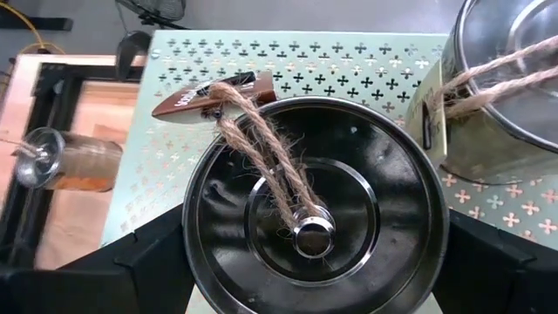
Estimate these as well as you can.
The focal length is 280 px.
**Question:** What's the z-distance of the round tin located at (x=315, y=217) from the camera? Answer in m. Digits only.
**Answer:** 0.083

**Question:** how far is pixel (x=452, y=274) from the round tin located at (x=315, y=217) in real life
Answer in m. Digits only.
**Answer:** 0.041

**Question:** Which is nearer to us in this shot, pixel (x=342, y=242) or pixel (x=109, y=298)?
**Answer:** pixel (x=109, y=298)

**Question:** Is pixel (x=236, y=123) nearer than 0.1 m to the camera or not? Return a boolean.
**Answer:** True

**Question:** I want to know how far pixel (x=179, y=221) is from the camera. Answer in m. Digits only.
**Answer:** 0.081

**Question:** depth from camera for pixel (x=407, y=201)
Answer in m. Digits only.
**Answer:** 0.085

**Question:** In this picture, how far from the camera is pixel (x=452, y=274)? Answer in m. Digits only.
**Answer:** 0.079

